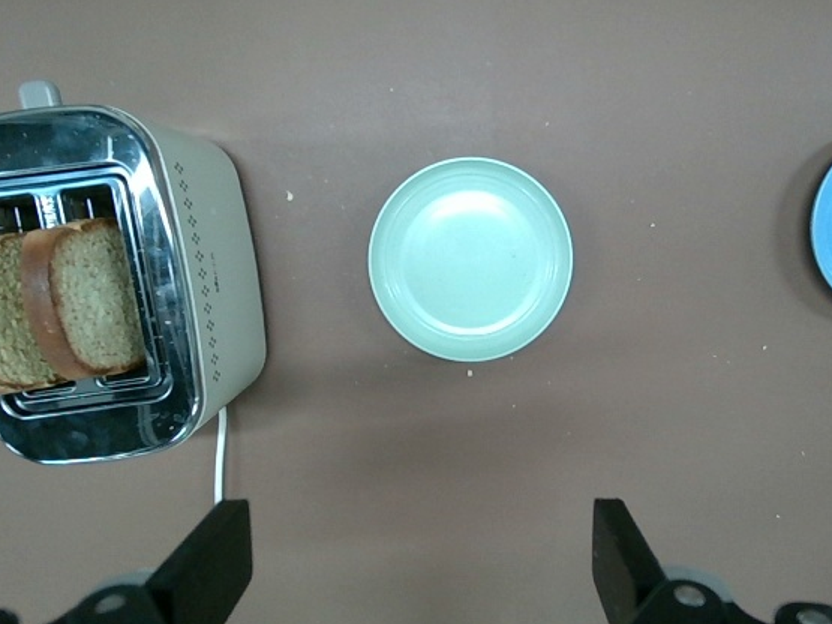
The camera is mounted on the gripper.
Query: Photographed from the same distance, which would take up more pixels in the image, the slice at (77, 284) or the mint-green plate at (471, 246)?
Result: the mint-green plate
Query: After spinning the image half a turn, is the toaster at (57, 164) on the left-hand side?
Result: no
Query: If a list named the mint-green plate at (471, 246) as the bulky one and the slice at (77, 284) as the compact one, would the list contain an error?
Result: no
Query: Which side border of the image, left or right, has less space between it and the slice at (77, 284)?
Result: left
